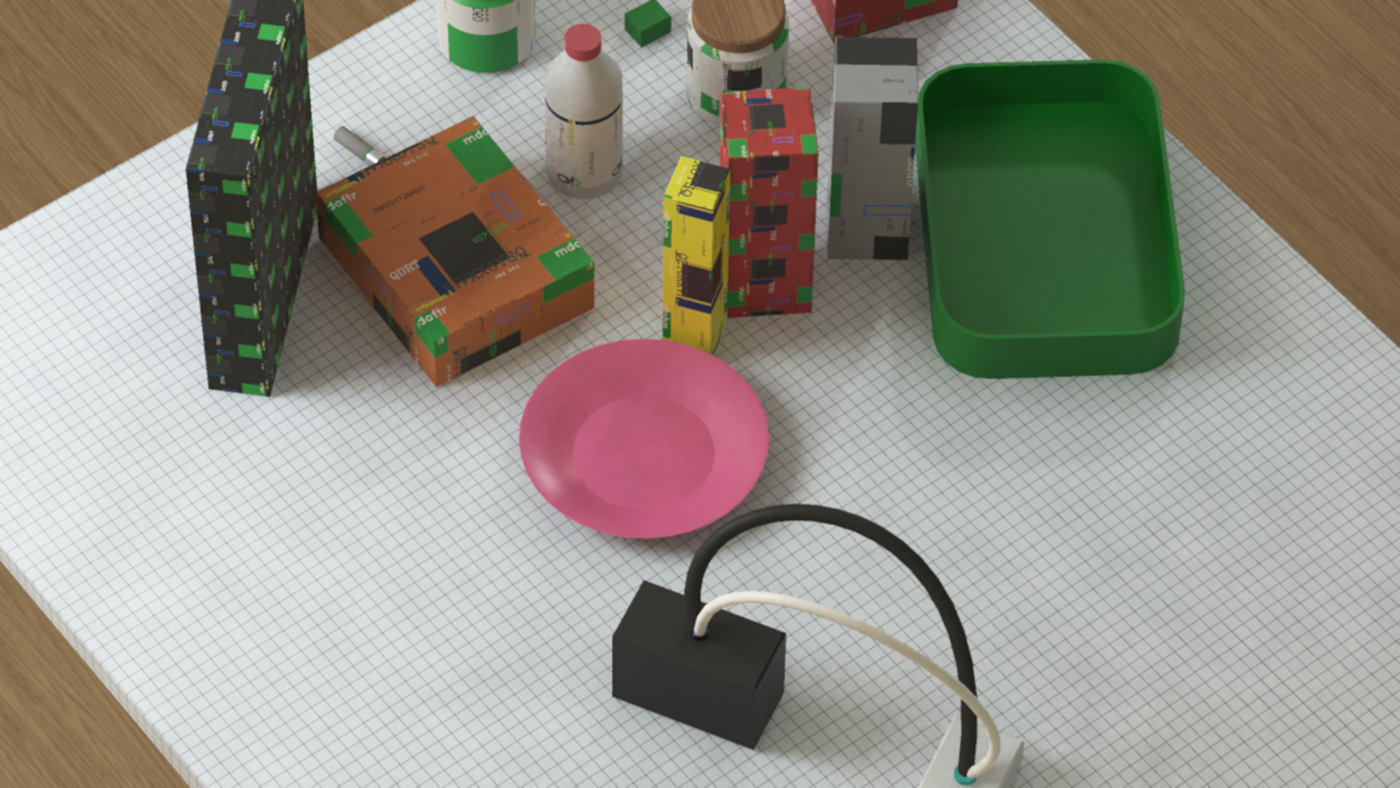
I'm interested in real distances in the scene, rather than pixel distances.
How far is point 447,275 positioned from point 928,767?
593 millimetres

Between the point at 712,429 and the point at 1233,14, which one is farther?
the point at 1233,14

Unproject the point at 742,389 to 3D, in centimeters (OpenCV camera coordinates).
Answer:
(3.4, -0.4, 426.5)

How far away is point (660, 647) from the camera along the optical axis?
403.3cm

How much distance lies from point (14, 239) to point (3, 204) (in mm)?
1031

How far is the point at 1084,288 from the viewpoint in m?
4.358

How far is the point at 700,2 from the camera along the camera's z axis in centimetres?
440.1

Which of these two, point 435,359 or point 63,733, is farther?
point 63,733

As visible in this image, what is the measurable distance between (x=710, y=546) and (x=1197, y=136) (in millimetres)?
1602

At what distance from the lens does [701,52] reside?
4398 millimetres

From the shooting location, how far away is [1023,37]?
452.9cm

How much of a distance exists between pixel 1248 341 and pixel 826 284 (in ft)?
1.152

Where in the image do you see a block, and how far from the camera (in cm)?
[647,22], 450.6 cm

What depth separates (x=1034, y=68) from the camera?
4443 mm

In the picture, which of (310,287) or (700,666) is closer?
(700,666)

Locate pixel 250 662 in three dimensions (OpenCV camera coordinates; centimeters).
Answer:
(-35.2, 21.0, 412.5)

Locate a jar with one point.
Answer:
(734,50)

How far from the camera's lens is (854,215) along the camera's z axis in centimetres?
433.1

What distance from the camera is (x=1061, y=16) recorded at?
5572 mm
